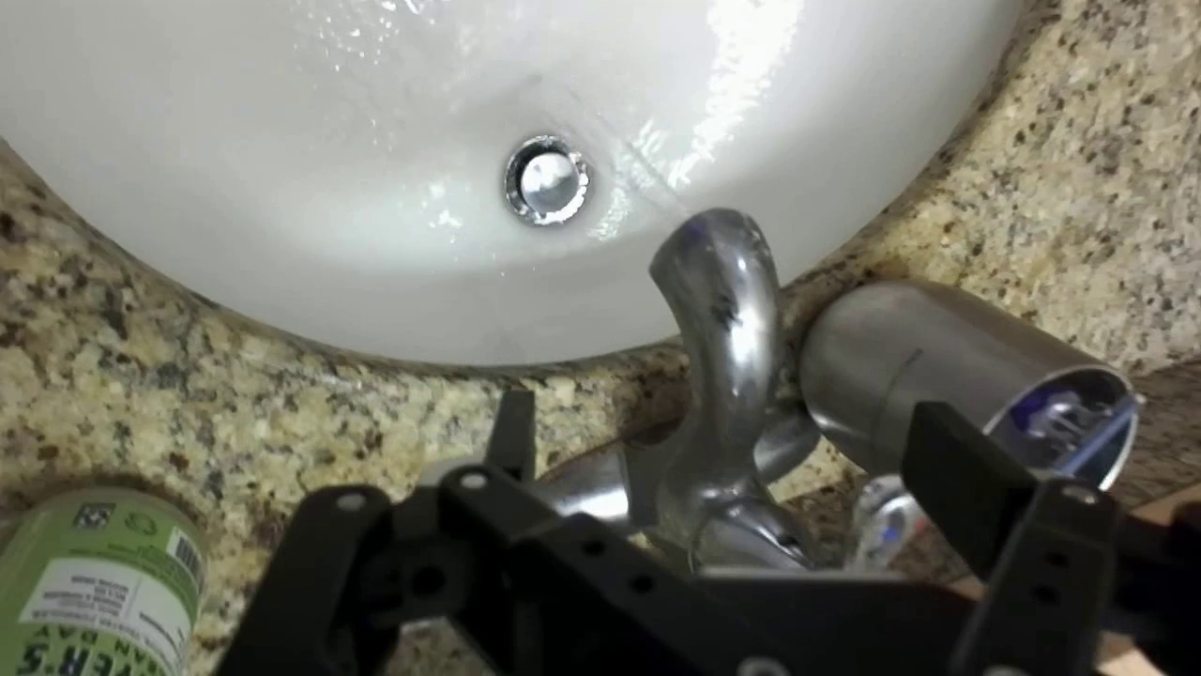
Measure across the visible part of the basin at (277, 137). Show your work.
Physical size ≈ 35.3 cm
Edge pixels: (47, 182), (907, 182)
Apparent size = 907 - 47 = 860 px
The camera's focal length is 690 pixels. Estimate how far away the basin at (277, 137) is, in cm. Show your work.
Depth = focal length × physical size / apparent size = 690 × 35.3 / 860 = 28.3 cm
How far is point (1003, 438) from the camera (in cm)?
22.9
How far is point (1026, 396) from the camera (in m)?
0.228
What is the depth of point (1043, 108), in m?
0.324
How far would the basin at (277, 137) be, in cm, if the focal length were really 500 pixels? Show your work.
Depth = focal length × physical size / apparent size = 500 × 35.3 / 860 = 20.5 cm
